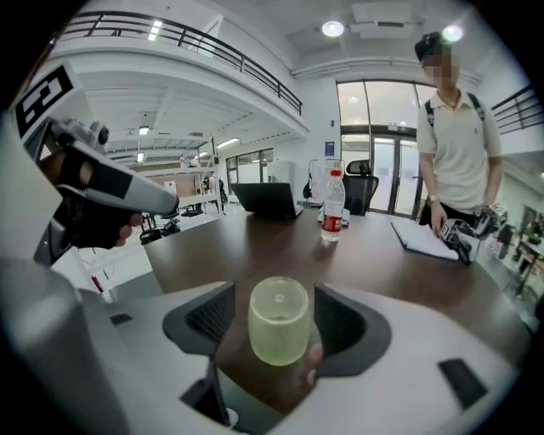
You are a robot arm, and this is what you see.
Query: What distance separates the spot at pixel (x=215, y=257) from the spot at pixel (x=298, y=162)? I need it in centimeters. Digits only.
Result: 418
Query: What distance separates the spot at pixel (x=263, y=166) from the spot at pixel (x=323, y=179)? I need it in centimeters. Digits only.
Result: 251
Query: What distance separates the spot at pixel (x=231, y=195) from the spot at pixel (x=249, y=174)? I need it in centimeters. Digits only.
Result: 123
